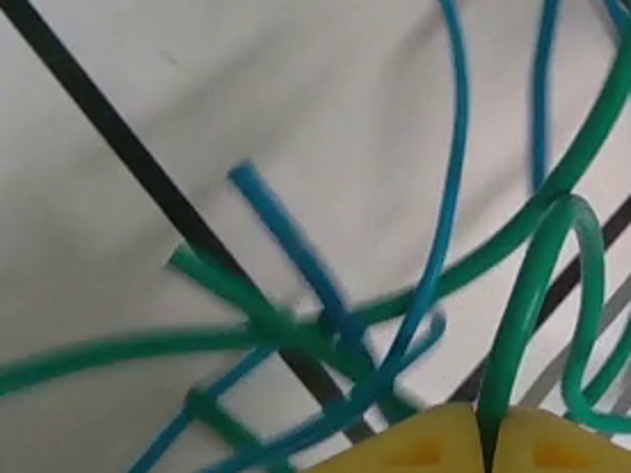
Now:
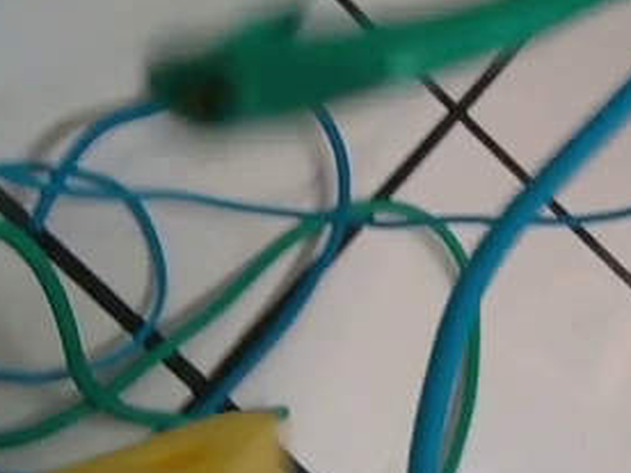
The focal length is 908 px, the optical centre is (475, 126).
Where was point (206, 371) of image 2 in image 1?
hidden
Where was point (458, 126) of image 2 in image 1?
out of view
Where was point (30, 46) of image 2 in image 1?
out of view
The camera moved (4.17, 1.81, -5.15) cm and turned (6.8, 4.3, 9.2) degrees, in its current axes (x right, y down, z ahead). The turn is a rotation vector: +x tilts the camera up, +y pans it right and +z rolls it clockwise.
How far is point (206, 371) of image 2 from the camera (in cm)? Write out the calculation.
Same point in image 1: hidden, so can't triangulate
Depth ≈ 18.1 cm
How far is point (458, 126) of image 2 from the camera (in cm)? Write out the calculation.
Same point in image 1: out of view, so can't triangulate
Depth ≈ 24.3 cm
